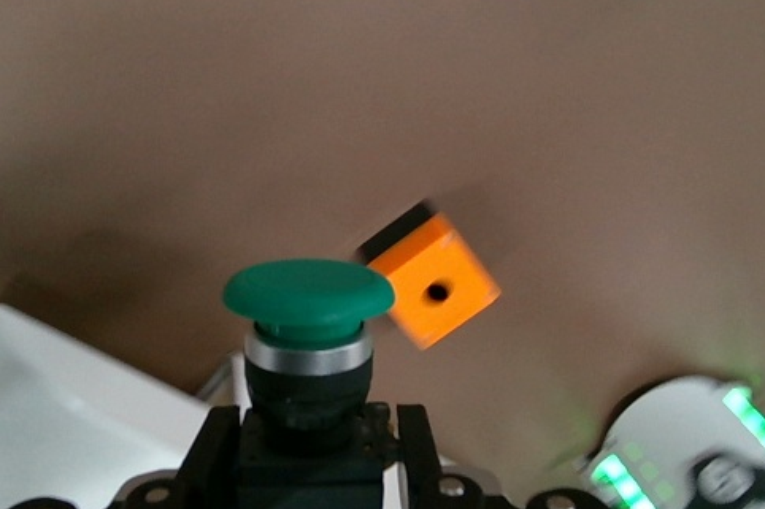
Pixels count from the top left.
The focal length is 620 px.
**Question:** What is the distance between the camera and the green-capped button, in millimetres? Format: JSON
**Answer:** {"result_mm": 125}

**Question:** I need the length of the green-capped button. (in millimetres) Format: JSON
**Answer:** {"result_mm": 36}

